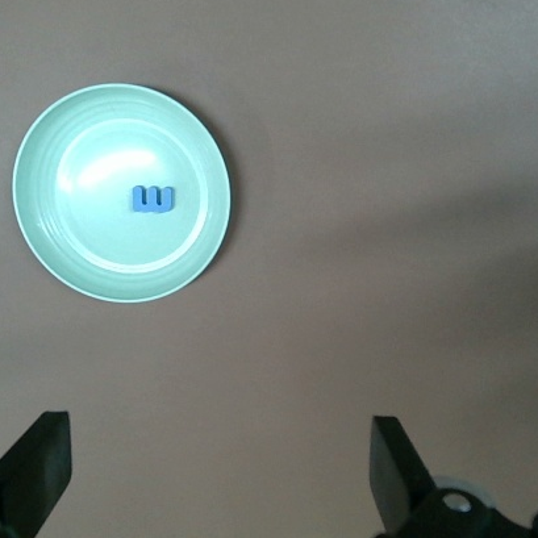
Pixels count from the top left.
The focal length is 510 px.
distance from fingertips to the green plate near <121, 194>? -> Looks like 35.9 cm.
